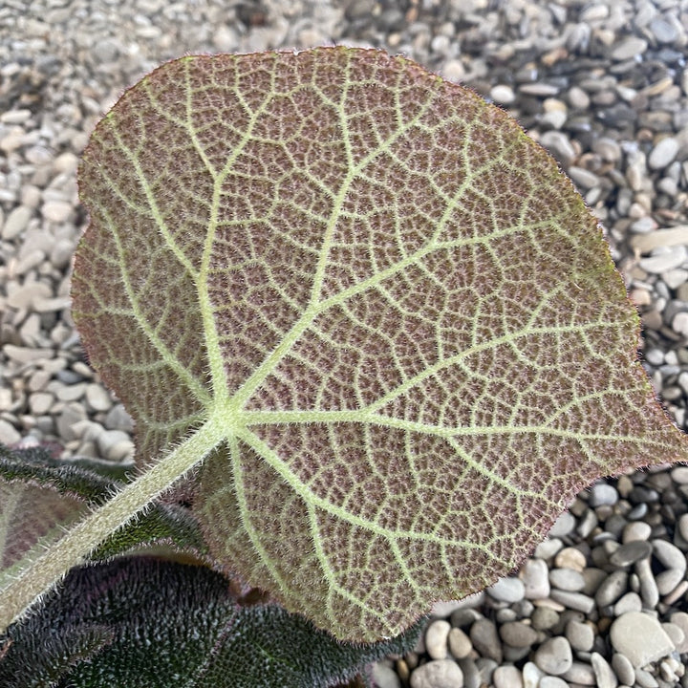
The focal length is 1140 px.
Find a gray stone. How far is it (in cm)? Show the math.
Pixel: (640, 638)
Endpoints: (612, 624), (670, 653)
Span in the image = √((670 − 612)² + (653 − 624)²) = 65 px
Physical span ≈ 2.4 cm
Distance = focal length × physical span / span in the image = 1140 × 2.4 / 65 = 42.1 cm
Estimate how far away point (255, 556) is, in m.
0.37
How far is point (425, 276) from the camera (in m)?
0.34
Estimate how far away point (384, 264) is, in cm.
34.6
